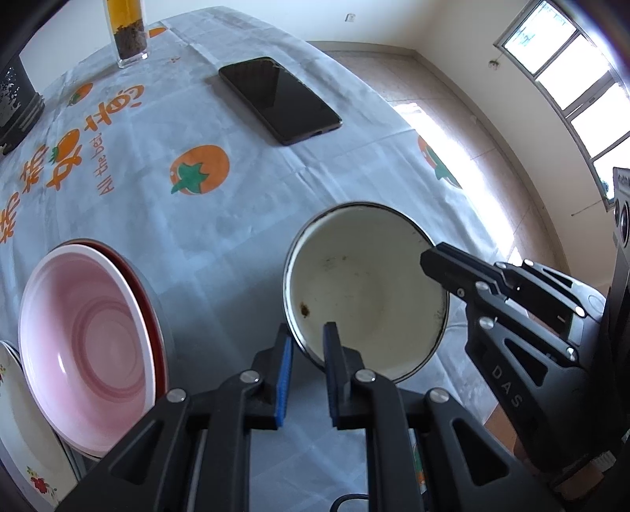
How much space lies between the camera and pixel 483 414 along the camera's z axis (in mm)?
174

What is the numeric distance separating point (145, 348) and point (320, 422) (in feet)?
0.424

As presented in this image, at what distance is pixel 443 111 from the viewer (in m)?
1.666

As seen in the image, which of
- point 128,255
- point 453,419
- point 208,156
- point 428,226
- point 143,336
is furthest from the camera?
point 428,226

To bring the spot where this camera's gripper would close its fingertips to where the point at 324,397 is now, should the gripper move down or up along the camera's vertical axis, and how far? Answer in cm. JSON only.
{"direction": "down", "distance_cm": 5.7}

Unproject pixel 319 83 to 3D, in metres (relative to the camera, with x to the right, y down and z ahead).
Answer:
(0.015, -0.232, 0.235)

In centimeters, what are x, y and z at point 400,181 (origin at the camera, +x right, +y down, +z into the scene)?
(9.2, -8.8, 21.7)

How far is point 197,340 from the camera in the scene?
0.147 metres

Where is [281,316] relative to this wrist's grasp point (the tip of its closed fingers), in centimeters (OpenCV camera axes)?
(-1.8, -0.2, 3.3)

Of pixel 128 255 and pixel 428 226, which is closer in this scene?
pixel 128 255

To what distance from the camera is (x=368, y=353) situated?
157 millimetres

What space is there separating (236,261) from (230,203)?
0.048m

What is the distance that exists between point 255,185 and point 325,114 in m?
0.115

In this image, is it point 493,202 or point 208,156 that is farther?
point 493,202

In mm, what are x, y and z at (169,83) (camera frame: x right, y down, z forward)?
(-173, -232, 196)

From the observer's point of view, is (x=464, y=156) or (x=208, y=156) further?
(x=464, y=156)

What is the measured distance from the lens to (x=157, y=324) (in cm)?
9.1

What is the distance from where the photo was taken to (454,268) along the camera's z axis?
12.0 centimetres

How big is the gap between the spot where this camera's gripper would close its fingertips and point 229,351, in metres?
0.060

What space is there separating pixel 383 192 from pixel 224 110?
181 millimetres

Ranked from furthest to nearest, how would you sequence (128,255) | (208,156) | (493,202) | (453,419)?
(493,202) > (208,156) > (128,255) > (453,419)

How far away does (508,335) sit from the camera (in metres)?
0.071

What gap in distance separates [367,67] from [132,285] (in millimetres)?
2479

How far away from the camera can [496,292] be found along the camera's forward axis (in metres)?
0.099

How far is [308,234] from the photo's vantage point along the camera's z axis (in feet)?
0.441

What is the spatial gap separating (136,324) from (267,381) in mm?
63

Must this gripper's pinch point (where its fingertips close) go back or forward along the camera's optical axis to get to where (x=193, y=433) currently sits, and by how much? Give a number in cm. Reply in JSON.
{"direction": "back", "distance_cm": 7.0}
